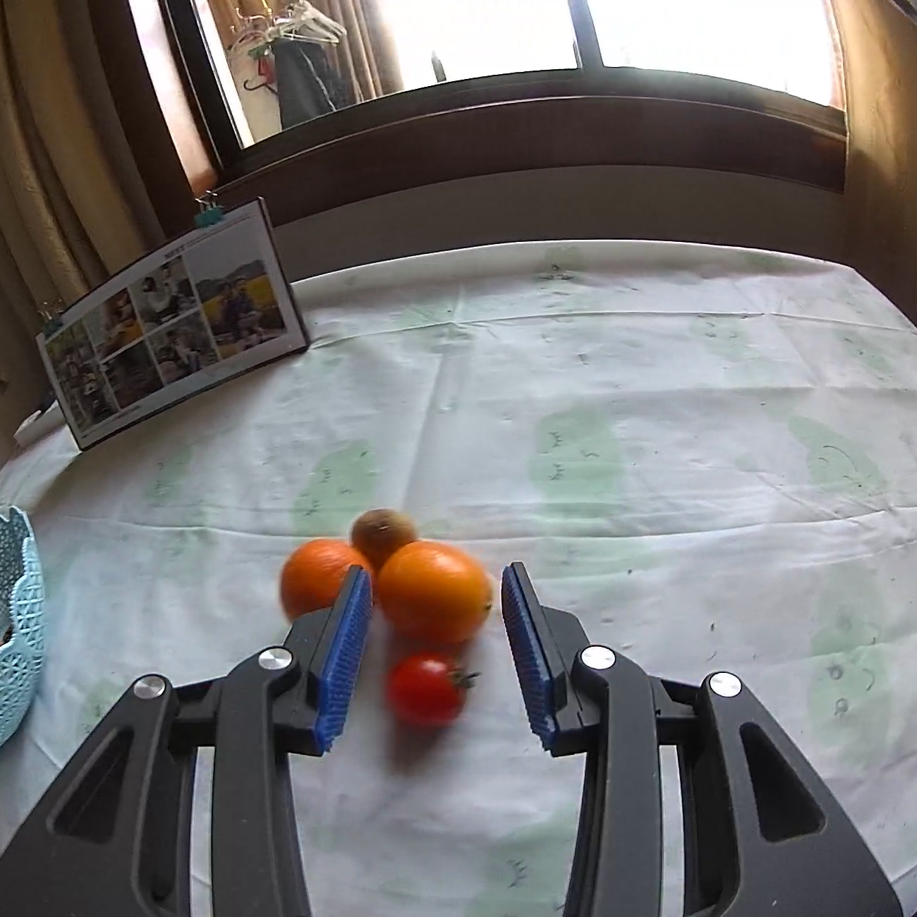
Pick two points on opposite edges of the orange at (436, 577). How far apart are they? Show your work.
Real size: about 3.5 cm
Opposite edges: (425, 640), (443, 543)
Size in pixels = sqrt((443 - 425)^2 + (640 - 543)^2) = 99 px
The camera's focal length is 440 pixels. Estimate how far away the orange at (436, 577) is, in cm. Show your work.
Distance = focal length * real size / size in pixels = 440 * 3.5 / 99 = 15.6 cm
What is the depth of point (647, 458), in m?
0.192
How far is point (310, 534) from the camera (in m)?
0.210
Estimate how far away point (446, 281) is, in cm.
37.3
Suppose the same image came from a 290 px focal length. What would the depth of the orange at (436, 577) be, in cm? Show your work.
Distance = focal length * real size / size in pixels = 290 * 3.5 / 99 = 10.3 cm
